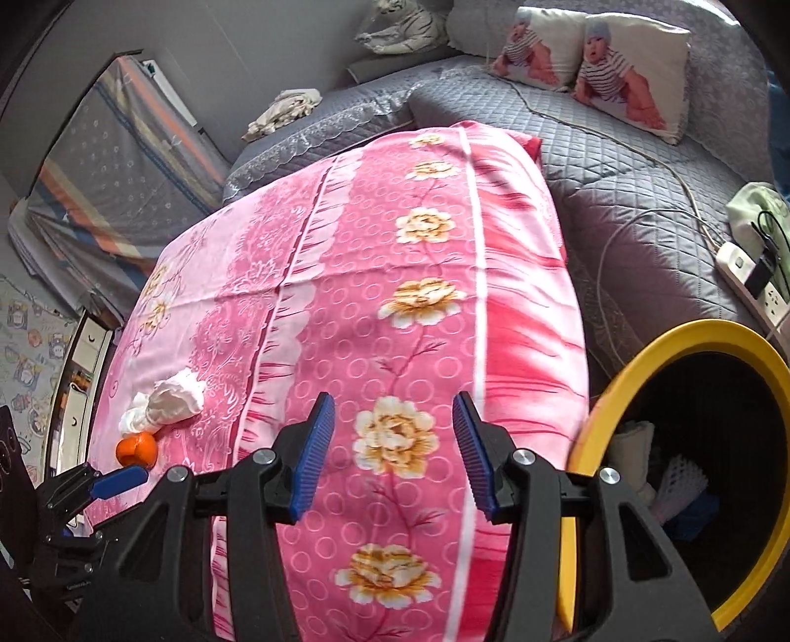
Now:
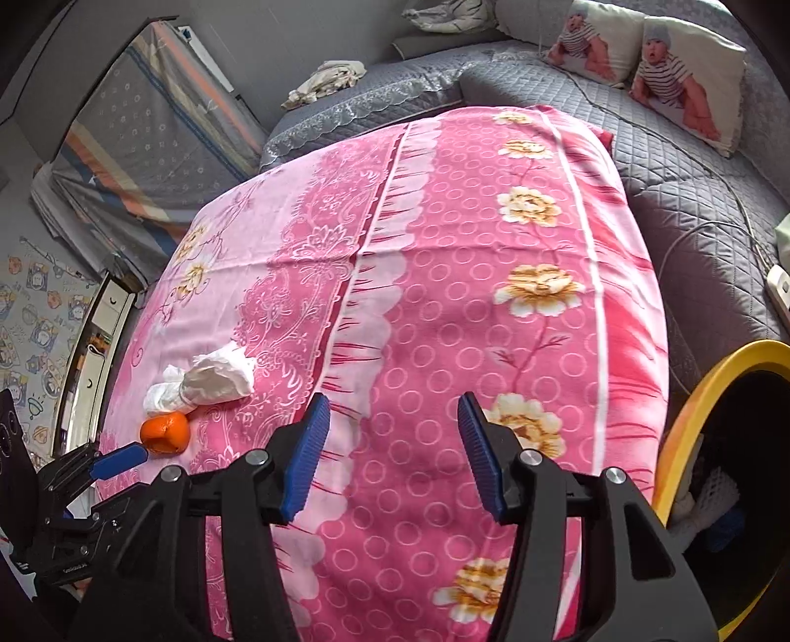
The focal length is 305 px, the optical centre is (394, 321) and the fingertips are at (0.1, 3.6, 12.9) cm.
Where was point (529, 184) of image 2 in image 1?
[427, 204]
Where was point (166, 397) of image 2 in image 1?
[135, 419]
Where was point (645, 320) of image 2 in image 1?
[548, 318]
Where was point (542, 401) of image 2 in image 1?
[416, 401]
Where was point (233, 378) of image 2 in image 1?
[185, 398]
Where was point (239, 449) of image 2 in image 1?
[193, 459]
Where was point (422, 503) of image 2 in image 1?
[322, 494]
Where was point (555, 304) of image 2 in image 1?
[434, 313]
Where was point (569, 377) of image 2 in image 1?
[442, 378]
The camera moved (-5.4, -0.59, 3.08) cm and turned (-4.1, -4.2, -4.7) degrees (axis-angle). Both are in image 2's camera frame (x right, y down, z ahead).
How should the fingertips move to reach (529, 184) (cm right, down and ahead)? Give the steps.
In image 1: (427, 204)
Lens distortion: too large to triangulate
Depth ~ 21.8 cm
Right of the camera ~ 11.2 cm
Down from the camera ~ -11.4 cm
Offset = (right, down, depth) - fingertips = (11.2, -11.4, 21.8) - (0.1, 3.6, 12.9) = (11.1, -15.0, 8.9) cm
Is that point where the fingertips would close? no
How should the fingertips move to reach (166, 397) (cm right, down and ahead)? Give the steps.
In image 1: (135, 419)
Lens distortion: too large to triangulate
Depth ~ 23.5 cm
Right of the camera ~ -23.0 cm
Down from the camera ~ 7.7 cm
Offset = (right, down, depth) - fingertips = (-23.0, 7.7, 23.5) - (0.1, 3.6, 12.9) = (-23.1, 4.1, 10.6) cm
Is that point where the fingertips would close? no
